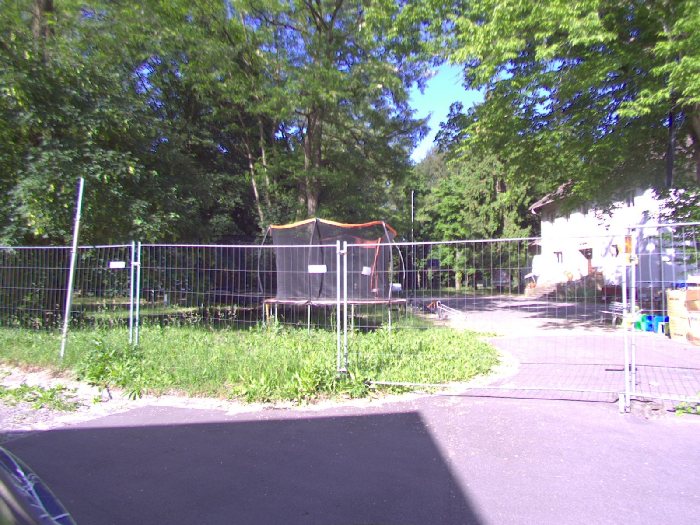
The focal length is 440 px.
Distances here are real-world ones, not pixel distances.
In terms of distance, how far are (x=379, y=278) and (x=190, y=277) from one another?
4.51 metres

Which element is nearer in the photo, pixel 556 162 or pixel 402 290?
pixel 402 290

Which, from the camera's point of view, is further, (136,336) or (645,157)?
(645,157)

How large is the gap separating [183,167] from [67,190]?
12.2 feet

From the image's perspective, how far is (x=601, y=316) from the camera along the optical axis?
17819 millimetres

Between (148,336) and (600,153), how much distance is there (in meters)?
11.9

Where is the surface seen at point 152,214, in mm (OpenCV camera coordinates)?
(-4016, -953, 9132)

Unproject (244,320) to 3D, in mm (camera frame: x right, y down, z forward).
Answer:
(-3255, 1749, 13686)

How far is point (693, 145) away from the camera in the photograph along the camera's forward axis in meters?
13.2

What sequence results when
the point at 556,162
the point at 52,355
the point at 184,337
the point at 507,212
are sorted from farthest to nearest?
1. the point at 507,212
2. the point at 556,162
3. the point at 184,337
4. the point at 52,355

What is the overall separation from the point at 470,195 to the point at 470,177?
161cm

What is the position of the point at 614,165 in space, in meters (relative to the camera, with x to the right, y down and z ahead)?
(7.89, -2.81, 12.61)

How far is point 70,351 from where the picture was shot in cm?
726

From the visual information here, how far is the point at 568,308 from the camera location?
72.8 feet

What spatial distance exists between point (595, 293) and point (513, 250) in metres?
10.9

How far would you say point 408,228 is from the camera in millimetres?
19218

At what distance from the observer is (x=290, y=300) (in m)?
10.4

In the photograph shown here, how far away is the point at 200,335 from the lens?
10.1 m

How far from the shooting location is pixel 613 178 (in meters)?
13.3

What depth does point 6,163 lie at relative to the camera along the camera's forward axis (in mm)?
9333

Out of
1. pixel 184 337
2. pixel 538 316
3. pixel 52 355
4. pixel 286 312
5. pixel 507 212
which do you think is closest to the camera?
pixel 52 355

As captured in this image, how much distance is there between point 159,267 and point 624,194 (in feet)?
44.0

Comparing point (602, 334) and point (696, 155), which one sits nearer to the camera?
point (602, 334)
